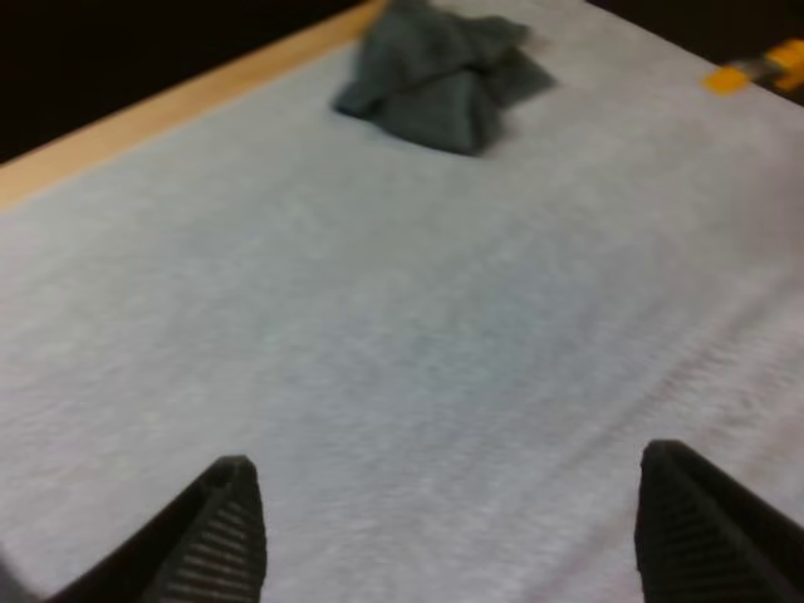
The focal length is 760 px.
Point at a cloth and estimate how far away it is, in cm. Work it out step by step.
Position in the image: (440, 74)
Opposite edges: (364, 39), (513, 104)
Apparent size = sqrt((513 - 364)**2 + (104 - 39)**2) = 163 px
Actual size ~ 14.8 cm
Distance from the camera = focal length * actual size / apparent size = 760 * 14.8 / 163 = 69.0 cm
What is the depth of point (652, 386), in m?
0.47
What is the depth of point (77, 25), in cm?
75.2
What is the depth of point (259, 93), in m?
0.66
